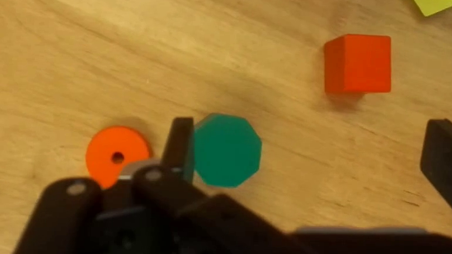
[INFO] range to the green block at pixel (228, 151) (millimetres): 224
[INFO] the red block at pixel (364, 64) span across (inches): 1.6
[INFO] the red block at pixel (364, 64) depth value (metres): 0.243
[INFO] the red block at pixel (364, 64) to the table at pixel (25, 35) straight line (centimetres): 19.7
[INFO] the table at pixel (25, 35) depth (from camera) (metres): 0.253
